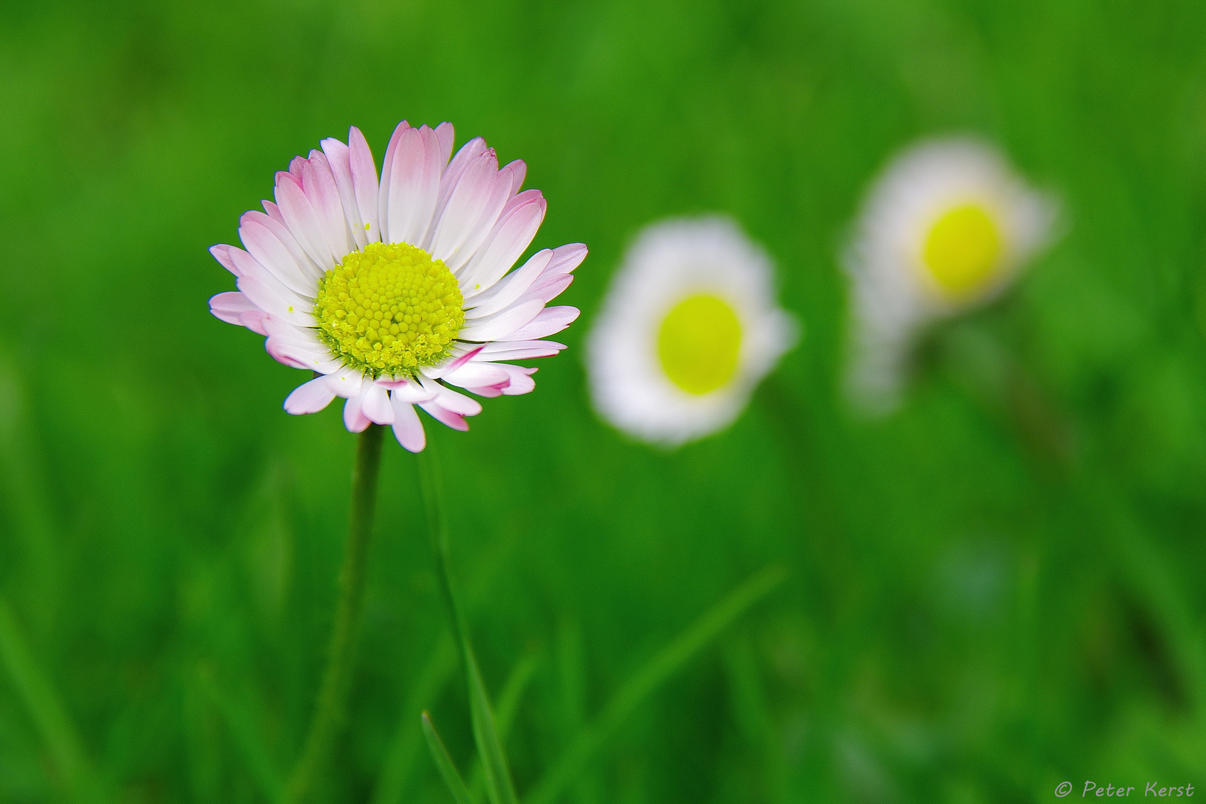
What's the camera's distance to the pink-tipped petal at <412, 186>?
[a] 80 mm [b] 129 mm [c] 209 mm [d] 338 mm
[a] 80 mm

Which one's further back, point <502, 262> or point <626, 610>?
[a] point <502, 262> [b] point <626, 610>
[b] point <626, 610>

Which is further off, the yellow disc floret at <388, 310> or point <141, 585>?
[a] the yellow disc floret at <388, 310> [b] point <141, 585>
[b] point <141, 585>

